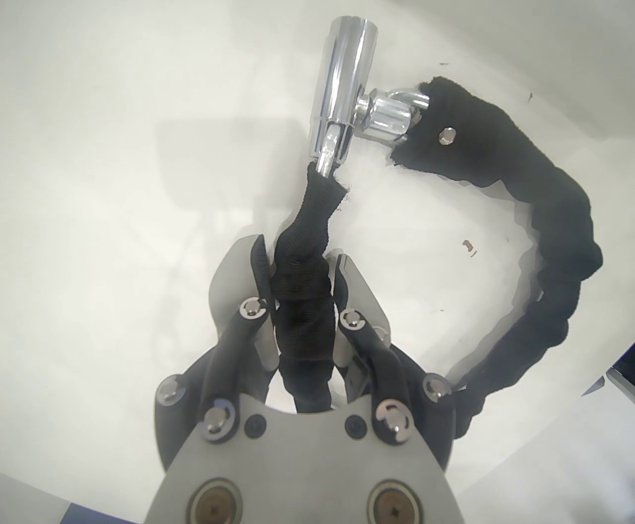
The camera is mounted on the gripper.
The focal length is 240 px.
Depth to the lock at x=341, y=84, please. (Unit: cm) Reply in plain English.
Looking through the camera, the lock at x=341, y=84 is about 8 centimetres away.
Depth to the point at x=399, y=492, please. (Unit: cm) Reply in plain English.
Looking through the camera, the point at x=399, y=492 is about 5 centimetres away.
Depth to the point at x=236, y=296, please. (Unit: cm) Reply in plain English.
Looking through the camera, the point at x=236, y=296 is about 9 centimetres away.
